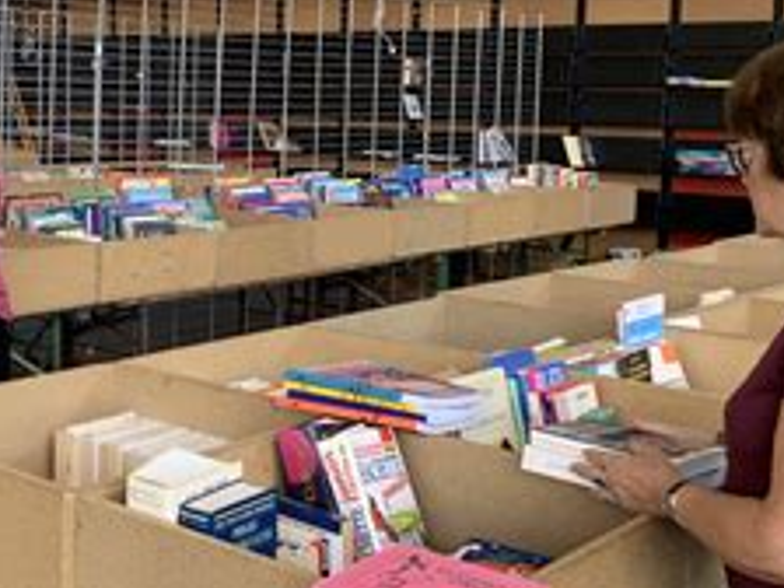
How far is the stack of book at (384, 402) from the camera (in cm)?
183.5
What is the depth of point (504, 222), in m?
5.72
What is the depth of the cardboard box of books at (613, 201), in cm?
670.7
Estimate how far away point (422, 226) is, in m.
5.23
